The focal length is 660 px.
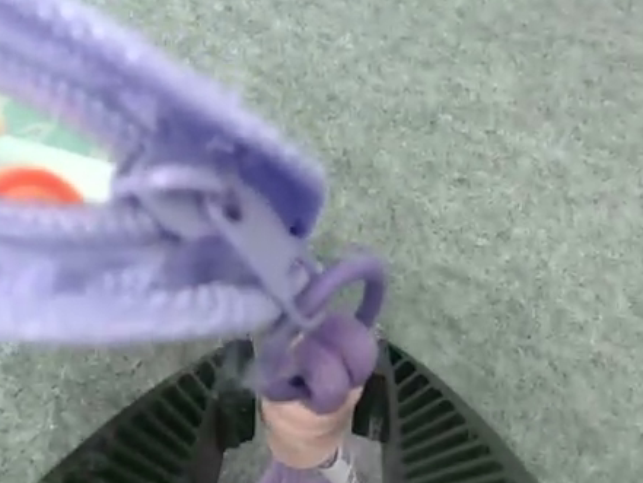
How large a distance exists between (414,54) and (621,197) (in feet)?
0.369

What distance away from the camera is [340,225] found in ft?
0.865

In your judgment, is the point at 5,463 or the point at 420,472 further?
the point at 5,463

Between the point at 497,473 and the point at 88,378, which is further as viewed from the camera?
the point at 88,378

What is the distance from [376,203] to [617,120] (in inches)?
4.65

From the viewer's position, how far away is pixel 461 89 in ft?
0.992

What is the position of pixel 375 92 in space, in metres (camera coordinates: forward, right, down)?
(0.300, 0.024, -0.067)

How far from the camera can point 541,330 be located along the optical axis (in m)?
0.244

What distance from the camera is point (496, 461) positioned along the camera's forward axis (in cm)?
9.7

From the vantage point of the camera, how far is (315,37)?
1.035 feet

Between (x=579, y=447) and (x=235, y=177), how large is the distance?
19.8cm

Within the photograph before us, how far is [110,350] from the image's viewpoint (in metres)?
0.233

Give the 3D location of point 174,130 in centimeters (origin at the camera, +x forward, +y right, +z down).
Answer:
(6.2, -1.4, -1.0)

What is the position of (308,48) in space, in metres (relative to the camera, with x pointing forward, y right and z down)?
(0.311, -0.006, -0.090)

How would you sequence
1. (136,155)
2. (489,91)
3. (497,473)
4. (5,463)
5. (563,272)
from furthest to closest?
(489,91) → (563,272) → (5,463) → (497,473) → (136,155)

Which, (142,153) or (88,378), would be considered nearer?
(142,153)

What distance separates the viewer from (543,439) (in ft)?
0.734

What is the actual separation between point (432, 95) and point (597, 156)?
0.075 meters

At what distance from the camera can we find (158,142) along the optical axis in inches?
2.42

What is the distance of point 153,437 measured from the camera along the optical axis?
10.0 centimetres

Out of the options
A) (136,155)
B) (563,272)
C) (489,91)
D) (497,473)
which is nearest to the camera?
(136,155)

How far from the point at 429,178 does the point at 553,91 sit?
3.08 inches

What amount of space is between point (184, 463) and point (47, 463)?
142 mm
